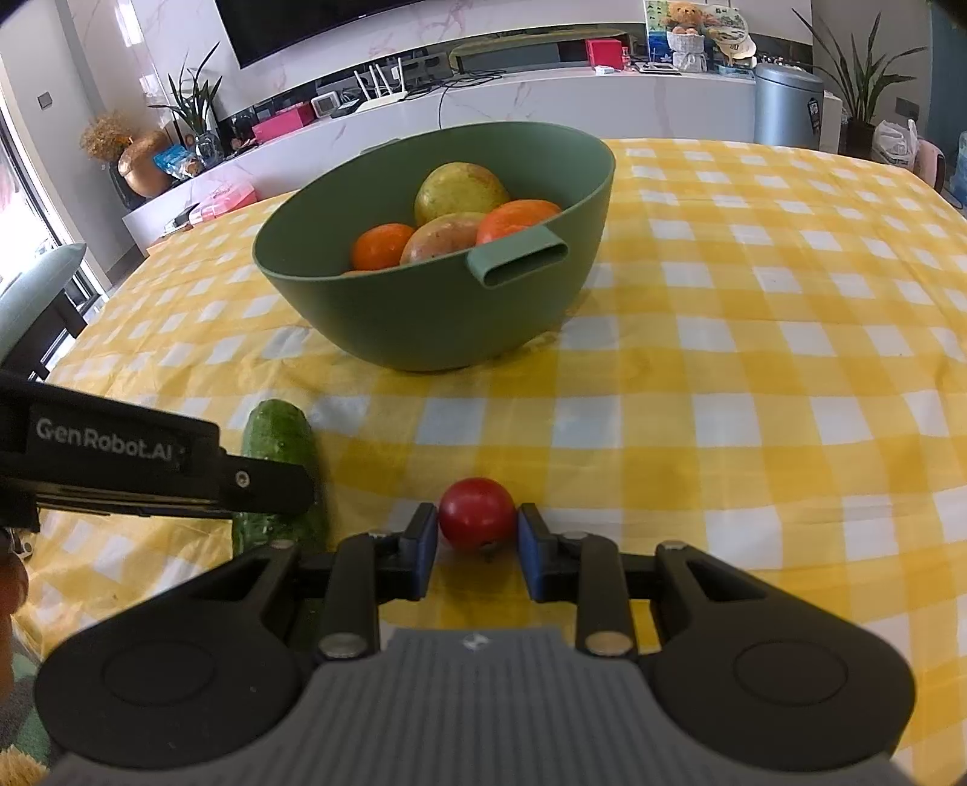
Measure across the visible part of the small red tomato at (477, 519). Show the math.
Actual span ≈ 2.3 cm
Opposite edges: (469, 478), (484, 549)
Span in pixels = √((484 − 469)² + (549 − 478)²) = 73 px
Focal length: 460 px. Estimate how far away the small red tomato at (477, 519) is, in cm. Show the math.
Distance = focal length × actual span / span in pixels = 460 × 2.3 / 73 = 14.5 cm
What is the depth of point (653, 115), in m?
1.268
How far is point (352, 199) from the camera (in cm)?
28.0
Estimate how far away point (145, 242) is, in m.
1.930
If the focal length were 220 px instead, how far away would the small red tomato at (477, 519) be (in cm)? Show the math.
Distance = focal length × actual span / span in pixels = 220 × 2.3 / 73 = 6.9 cm
